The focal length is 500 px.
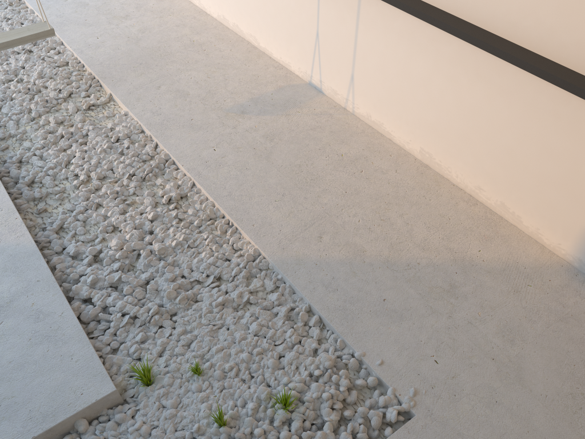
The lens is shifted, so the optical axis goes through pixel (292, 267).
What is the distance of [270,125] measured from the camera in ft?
9.83

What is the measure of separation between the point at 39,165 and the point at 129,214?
2.29 ft

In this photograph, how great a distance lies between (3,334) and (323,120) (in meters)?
2.03

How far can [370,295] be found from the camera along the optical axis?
2178 millimetres

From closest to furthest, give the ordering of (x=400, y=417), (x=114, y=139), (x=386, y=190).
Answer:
(x=400, y=417) < (x=386, y=190) < (x=114, y=139)

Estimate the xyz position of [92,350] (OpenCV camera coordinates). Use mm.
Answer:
(-767, 320, 1936)

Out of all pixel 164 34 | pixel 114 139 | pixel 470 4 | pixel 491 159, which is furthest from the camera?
pixel 164 34

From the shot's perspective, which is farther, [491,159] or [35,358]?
[491,159]

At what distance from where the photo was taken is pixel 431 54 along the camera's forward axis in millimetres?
2381

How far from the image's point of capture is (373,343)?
202 cm

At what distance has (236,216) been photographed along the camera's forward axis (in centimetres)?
249

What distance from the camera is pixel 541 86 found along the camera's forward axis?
201cm

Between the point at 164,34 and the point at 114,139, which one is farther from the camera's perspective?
the point at 164,34

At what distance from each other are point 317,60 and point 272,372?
2.06 m

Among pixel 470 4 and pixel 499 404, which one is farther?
pixel 470 4

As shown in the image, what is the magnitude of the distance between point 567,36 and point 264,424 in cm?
177

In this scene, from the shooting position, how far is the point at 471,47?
219 centimetres

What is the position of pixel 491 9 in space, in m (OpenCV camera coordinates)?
(0.79, -1.03, 2.01)

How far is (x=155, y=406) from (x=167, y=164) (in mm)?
1442

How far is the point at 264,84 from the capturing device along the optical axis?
329 cm

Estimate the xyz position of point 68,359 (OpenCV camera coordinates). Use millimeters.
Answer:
(-850, 351, 1911)

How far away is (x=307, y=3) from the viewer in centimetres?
294

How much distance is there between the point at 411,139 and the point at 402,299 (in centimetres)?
104
